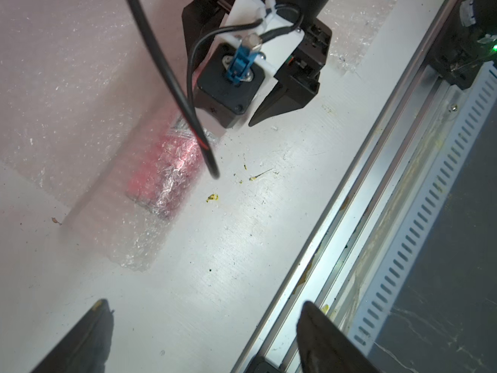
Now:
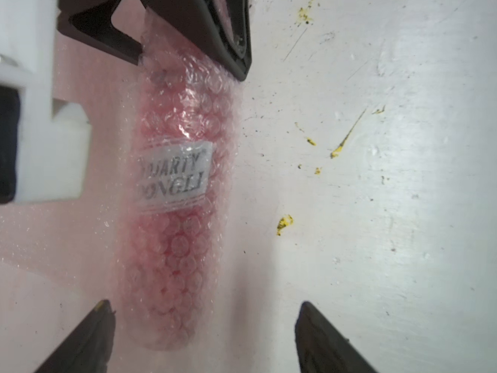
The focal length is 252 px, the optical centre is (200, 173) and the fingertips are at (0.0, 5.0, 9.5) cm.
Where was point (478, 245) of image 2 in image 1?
[279, 248]
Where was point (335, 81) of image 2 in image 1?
[267, 148]
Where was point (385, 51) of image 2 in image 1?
[290, 151]
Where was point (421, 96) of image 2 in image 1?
[291, 177]
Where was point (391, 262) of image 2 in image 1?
[247, 240]
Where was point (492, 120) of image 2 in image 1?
[306, 202]
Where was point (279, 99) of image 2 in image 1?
[243, 138]
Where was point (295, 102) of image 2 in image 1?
[248, 144]
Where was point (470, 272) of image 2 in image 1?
[272, 258]
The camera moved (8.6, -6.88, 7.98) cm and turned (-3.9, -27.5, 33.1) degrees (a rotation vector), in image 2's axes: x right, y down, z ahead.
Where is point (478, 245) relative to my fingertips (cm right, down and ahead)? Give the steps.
Match in image 1: (279, 248)
Lens distortion: small
Without the rotation = (279, 248) rotated by (3.9, 27.5, -33.1) degrees = (481, 137)
Parallax in y = 137 - 245 = -108 px
Pixels from centre = 137 - 173 = -36 px
Depth = (focal length · move down - pixels from centre · move ahead) / parallax = (252 · (-6.88) - (-36) · 7.98) / (-108) = (-1733.76 - (-287.28)) / (-108) = -1446.48 / (-108) = 13.4 cm
Right of the camera ≈ 14.8 cm
Down from the camera ≈ 3.6 cm
From the fingertips = (right, down, depth) - fingertips = (14.8, 3.6, 13.4) - (0.0, 5.0, 9.5) = (14.8, -1.4, 3.9) cm
Is that point where the fingertips would close? no
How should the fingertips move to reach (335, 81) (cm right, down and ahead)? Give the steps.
Match in image 1: (267, 148)
Lens distortion: small
Without the rotation = (267, 148) rotated by (3.9, 27.5, -33.1) degrees = (382, 39)
Parallax in x = 382 - 335 = 47 px
Pixels from centre = 382 - 200 = 182 px
Depth = (focal length · move right - pixels from centre · move ahead) / parallax = (252 · 8.6 - 182 · 7.98) / 47 = (2167.2 - 1452.36) / 47 = 714.84 / 47 = 15.2 cm
Right of the camera ≈ 8.1 cm
Down from the camera ≈ -5.2 cm
From the fingertips = (right, down, depth) - fingertips = (8.1, -5.2, 15.2) - (0.0, 5.0, 9.5) = (8.1, -10.2, 5.7) cm
Is that point where the fingertips would close? no
